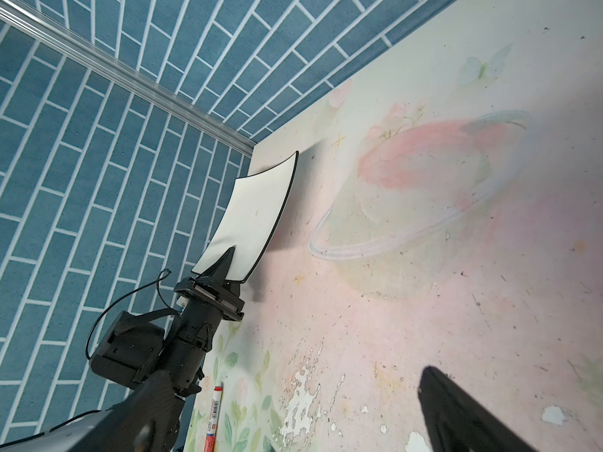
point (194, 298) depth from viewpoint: 36.3 centimetres.
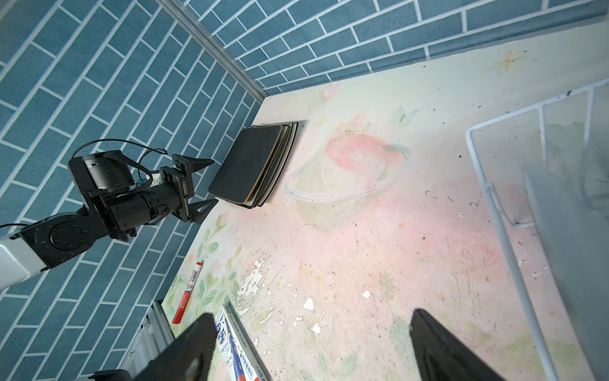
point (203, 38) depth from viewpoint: 63.5 centimetres.
